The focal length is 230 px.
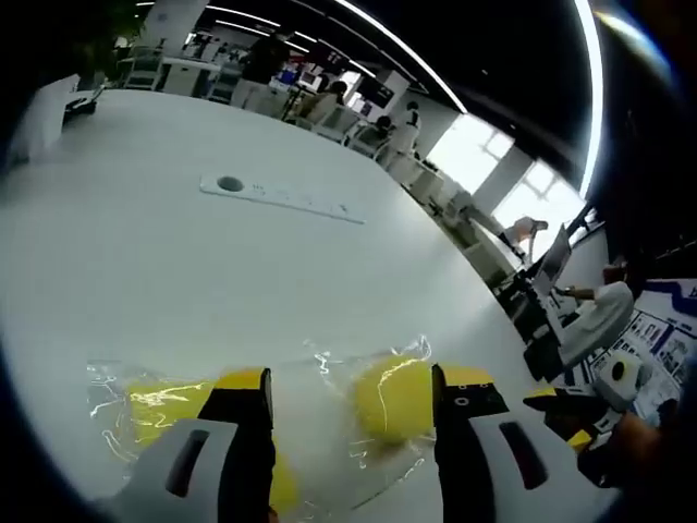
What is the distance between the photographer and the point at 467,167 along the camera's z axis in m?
4.356

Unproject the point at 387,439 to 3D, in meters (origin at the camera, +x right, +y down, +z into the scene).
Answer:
(0.027, 0.142, 0.143)

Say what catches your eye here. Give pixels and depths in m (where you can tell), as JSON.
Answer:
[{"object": "round cable grommet", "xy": [231, 185]}, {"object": "white table", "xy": [163, 251], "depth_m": 0.161}, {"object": "square block", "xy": [153, 401]}, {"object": "round block", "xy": [392, 398], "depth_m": 0.150}]

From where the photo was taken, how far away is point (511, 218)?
12.393 ft

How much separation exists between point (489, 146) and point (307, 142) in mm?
5060

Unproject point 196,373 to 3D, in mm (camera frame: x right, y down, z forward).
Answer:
(-108, 77, 118)

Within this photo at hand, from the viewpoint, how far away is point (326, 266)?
0.929 feet

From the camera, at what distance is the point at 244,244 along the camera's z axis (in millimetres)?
230

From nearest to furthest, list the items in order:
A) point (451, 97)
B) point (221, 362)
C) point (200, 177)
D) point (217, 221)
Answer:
point (221, 362) → point (217, 221) → point (200, 177) → point (451, 97)

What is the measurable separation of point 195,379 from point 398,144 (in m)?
3.484

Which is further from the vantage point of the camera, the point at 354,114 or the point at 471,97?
the point at 471,97

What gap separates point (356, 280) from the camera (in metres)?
0.297

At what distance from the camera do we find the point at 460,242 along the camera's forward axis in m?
4.020

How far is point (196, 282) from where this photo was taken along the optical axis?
166 millimetres

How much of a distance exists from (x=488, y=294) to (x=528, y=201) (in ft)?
14.606

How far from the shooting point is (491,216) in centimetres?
406.6

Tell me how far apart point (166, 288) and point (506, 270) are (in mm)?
2140

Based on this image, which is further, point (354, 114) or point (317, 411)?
point (354, 114)
